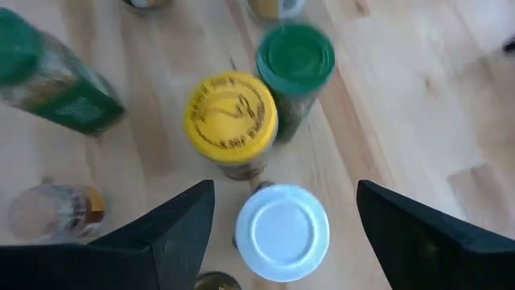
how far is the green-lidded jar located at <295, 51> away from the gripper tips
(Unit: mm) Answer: 79
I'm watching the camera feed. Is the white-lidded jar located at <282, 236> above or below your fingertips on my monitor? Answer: below
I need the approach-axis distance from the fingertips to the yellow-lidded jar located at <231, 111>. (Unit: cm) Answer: 4
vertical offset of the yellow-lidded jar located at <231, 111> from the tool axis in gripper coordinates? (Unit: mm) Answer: 26 up
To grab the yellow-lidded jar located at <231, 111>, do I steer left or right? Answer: left
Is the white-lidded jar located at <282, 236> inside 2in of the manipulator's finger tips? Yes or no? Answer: yes
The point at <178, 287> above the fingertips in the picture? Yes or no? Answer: no
